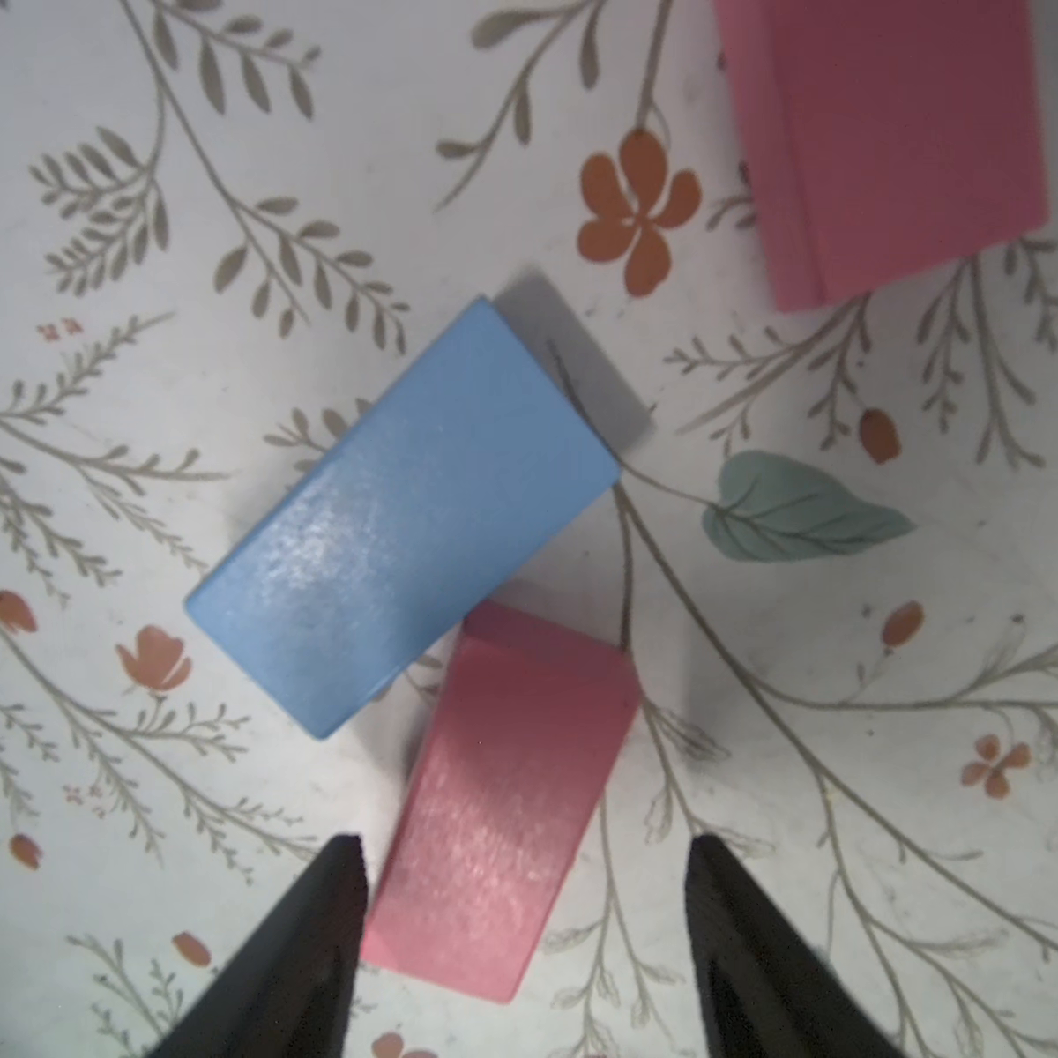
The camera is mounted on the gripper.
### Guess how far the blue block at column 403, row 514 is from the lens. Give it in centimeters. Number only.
8.1

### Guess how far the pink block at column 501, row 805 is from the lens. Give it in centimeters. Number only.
9.2

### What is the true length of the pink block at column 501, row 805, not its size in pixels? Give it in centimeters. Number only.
6.1

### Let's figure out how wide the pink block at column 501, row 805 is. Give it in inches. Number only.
1.1

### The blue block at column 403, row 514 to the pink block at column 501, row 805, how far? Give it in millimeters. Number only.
45

